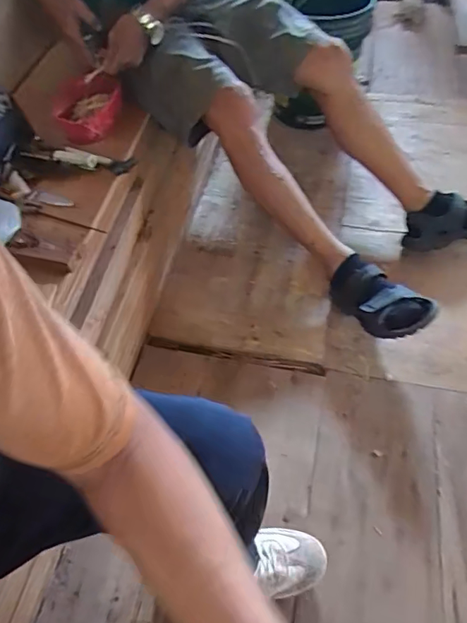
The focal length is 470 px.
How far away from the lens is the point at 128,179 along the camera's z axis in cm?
96.6

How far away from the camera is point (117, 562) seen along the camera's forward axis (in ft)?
2.616

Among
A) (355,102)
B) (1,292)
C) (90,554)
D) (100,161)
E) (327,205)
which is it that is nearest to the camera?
(1,292)

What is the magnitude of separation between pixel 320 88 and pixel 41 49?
638 millimetres

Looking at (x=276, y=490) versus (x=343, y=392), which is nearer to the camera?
(x=276, y=490)

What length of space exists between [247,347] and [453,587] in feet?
1.820

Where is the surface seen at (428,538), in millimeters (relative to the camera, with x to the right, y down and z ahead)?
(325, 378, 787)

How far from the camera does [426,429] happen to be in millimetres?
886

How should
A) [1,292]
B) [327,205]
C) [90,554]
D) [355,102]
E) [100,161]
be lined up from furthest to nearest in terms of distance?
1. [327,205]
2. [355,102]
3. [100,161]
4. [90,554]
5. [1,292]

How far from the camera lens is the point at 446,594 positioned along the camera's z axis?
0.743 meters

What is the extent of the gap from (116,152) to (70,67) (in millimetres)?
234

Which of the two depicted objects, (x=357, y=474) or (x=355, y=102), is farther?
(x=355, y=102)

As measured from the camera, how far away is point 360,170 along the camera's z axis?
136.1 cm

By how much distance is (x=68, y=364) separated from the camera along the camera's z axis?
0.295 meters

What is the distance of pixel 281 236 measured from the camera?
122.7cm

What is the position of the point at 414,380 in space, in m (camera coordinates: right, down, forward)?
(0.373, 0.142, 0.973)

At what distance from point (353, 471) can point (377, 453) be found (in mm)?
58

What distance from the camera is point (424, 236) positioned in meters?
1.126

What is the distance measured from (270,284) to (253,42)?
1.823 ft

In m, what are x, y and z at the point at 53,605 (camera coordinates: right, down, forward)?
(-0.290, 0.473, 0.758)

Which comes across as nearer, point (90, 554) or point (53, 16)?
point (90, 554)

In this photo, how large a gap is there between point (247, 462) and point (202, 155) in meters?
1.098

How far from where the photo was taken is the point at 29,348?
0.885 ft
